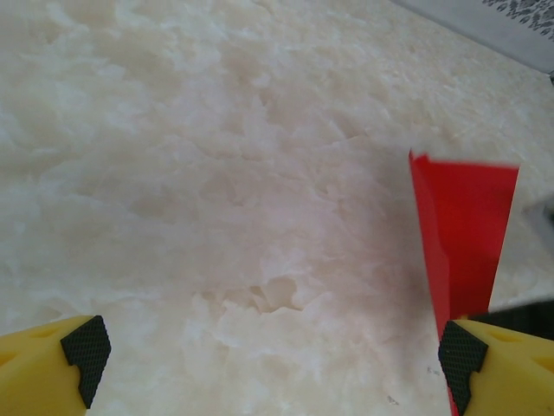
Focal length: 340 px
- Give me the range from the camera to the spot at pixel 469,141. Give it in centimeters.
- 45.1 cm
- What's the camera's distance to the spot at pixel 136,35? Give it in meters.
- 0.292 m
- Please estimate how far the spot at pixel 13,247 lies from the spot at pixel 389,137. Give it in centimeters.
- 35.6 cm
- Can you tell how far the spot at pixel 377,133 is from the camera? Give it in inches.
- 14.9 in
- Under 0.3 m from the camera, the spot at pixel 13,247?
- yes
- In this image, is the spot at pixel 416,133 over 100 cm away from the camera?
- no
